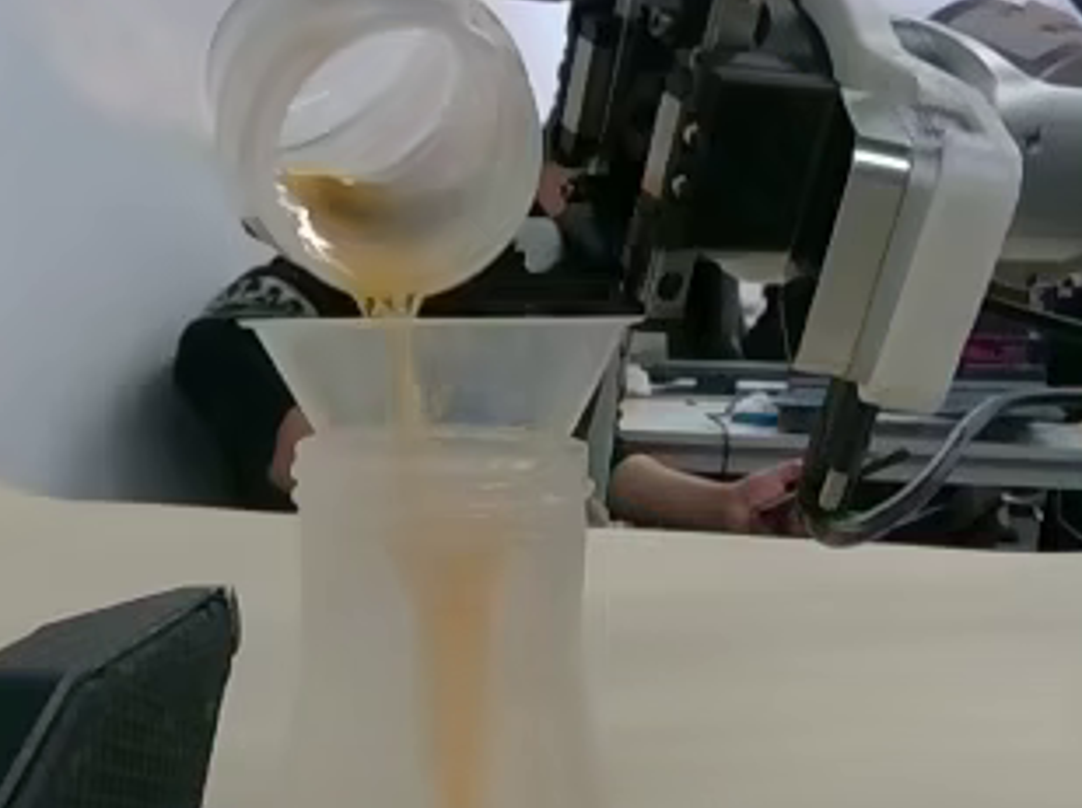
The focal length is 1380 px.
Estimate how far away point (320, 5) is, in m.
0.216
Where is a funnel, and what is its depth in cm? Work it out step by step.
Pixel: (488, 376)
Edges: (285, 377), (604, 374)
Apparent size = √((604 − 285)² + (377 − 374)²) = 319 px
Real size ≈ 4.7 cm
Depth = focal length × real size ÷ apparent size = 1380 × 4.7 ÷ 319 = 20.3 cm
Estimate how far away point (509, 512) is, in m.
0.202
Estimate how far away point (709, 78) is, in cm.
23.2
